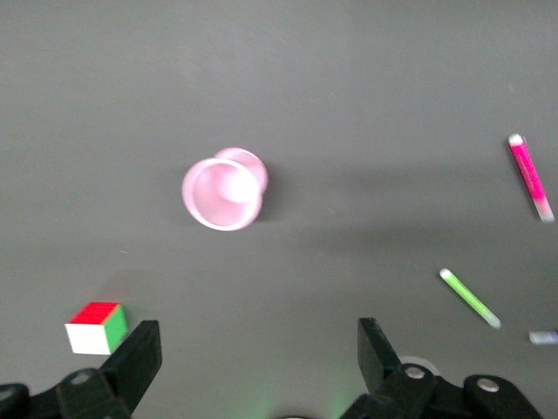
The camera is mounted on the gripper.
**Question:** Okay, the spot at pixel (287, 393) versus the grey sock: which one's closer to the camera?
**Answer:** I'd need a view that shows the grey sock, and this one doesn't.

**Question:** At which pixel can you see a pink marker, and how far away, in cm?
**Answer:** (529, 176), 45.0 cm

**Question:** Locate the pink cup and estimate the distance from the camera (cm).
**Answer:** (222, 188), 49.7 cm

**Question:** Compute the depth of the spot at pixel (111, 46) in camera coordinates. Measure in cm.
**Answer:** 44.9 cm

